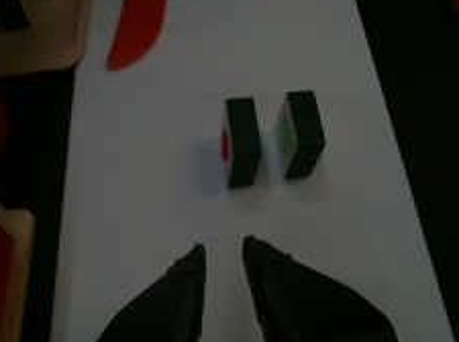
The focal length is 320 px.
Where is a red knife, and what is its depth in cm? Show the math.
Pixel: (139, 15)
Opposite edges: (123, 3), (164, 13)
Size in the image = sqrt((164 - 123)^2 + (13 - 3)^2) = 42 px
Real size: about 3.9 cm
Distance = focal length * real size / size in the image = 320 * 3.9 / 42 = 29.7 cm
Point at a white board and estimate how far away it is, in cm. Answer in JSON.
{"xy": [182, 186], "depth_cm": 23.5}
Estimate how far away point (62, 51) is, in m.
0.262
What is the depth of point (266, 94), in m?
0.265
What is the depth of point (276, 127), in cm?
24.9
